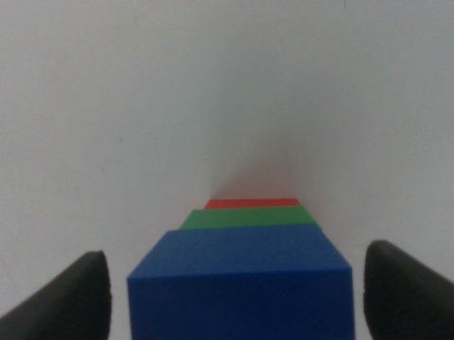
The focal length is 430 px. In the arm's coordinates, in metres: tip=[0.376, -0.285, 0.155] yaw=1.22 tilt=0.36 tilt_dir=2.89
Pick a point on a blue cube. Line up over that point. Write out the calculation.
Blue cube: at (241, 282)
Going straight down, the gripper lands at: (245, 274)
Offset right in the picture ≈ 0.000 m
Offset up in the picture ≈ -0.002 m
Picture right, in the arm's axes = (cos(yaw), sin(yaw)) = (cos(1.22), sin(1.22)) = (0.344, 0.939)
Picture up, in the arm's axes = (-sin(yaw), cos(yaw)) = (-0.939, 0.344)
Move = offset right × picture right + offset up × picture up = 0.000 × (0.344, 0.939) + (-0.002) × (-0.939, 0.344) = (0.002, -0.001) m
New position = tip + move = (0.376, -0.285) + (0.002, -0.001) = (0.378, -0.286) m
Length of the move = √(0.002² + (-0.001)²) = 0.002 m
Already lined up (within 0.02 m)? 0.002 < 0.02, so yes
